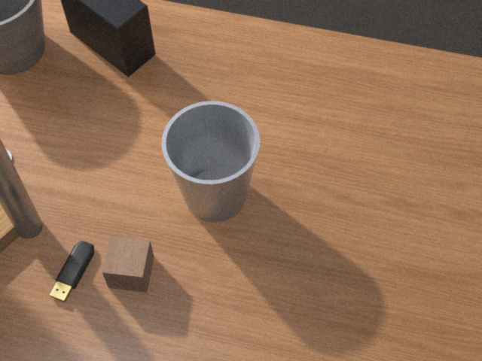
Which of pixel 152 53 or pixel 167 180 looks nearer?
pixel 167 180

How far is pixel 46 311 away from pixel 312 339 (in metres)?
0.194

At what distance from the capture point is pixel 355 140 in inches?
26.16

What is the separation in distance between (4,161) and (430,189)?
1.056 ft

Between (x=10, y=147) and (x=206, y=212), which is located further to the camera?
(x=10, y=147)

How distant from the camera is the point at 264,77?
697mm

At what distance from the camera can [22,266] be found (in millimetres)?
613

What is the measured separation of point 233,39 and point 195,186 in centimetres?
20.2

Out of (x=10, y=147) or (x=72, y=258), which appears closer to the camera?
(x=72, y=258)

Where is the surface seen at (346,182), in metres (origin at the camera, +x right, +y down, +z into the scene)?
(0.083, 0.001, 0.645)

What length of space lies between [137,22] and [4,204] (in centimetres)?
18.6

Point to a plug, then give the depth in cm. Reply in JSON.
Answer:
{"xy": [72, 270], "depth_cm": 60.3}

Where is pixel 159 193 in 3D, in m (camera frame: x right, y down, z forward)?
(-0.064, 0.010, 0.642)

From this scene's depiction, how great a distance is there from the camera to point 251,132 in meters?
0.582

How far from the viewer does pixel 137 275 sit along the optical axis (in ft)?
1.892

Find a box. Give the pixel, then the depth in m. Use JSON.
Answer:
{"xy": [113, 30], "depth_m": 0.651}

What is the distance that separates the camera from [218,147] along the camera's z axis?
0.626 m

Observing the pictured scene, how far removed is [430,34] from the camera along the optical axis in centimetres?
109.4

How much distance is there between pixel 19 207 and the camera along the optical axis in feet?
1.912
